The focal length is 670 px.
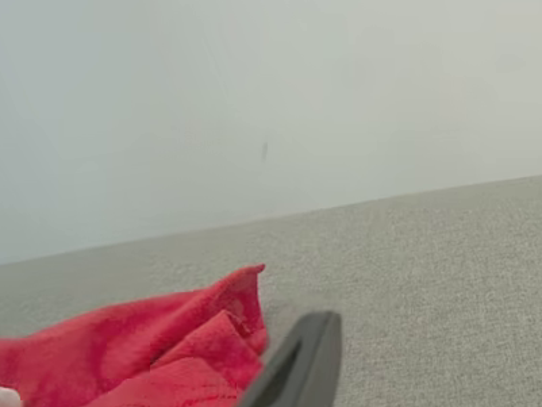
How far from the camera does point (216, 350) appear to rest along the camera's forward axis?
10.73 inches

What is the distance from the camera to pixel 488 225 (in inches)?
14.79

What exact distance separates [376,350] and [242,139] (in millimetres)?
409

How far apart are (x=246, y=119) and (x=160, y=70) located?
8.0 centimetres

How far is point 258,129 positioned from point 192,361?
0.423 meters

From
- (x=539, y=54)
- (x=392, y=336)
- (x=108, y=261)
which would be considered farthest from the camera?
(x=539, y=54)

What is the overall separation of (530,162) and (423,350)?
15.51 inches

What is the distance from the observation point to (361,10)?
60.7 cm

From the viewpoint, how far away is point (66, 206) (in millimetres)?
735

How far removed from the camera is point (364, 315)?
1.038 ft

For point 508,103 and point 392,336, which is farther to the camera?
point 508,103

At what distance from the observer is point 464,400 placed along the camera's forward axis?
24.0 cm

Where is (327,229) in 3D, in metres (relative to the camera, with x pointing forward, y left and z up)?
(0.435, -0.034, -0.015)

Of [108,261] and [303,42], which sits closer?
[108,261]

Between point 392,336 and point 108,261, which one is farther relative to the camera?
point 108,261

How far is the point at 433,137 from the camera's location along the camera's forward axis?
627 millimetres

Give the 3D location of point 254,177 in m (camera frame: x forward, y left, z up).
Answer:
(0.683, 0.013, 0.024)

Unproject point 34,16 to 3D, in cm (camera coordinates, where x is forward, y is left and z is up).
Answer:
(67.7, 18.7, 15.2)

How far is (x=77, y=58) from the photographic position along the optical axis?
0.681 m

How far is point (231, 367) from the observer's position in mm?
271

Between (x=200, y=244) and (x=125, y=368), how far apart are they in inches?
7.90

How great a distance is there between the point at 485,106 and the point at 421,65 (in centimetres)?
6.8

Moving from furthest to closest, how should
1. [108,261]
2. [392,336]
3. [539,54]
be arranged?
[539,54], [108,261], [392,336]
